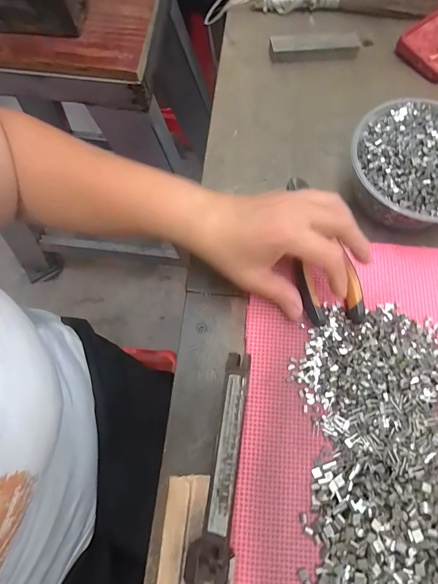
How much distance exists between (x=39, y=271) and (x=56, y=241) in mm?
195

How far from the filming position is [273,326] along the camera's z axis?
0.28 metres

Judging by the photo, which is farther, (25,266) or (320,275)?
(25,266)

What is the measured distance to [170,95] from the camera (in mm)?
985

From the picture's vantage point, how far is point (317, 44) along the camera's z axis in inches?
15.22

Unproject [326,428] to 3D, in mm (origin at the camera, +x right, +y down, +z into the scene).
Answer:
(87, 110, 249)

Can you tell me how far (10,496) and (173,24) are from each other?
90.8 centimetres

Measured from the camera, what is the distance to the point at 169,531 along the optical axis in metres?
0.24

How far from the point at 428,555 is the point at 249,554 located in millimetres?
123

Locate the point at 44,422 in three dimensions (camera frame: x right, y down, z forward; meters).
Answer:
(-0.115, 0.087, 0.213)

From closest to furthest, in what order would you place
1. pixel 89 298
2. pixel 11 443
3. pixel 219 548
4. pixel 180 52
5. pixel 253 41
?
pixel 11 443 < pixel 219 548 < pixel 253 41 < pixel 180 52 < pixel 89 298

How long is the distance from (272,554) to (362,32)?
57.7cm

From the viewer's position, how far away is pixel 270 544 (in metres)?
0.23

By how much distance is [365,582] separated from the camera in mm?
216

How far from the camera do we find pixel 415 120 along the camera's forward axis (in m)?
0.28

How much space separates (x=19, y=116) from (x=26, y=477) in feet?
0.92

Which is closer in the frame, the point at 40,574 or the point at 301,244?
the point at 301,244

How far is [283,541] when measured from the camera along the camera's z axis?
229mm

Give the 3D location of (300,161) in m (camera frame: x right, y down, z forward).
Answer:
(0.091, -0.145, 0.349)

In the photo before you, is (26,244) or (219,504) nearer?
(219,504)

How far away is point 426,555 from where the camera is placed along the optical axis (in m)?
0.21

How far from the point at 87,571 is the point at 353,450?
0.30 metres

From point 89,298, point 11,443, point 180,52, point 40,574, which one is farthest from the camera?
point 89,298
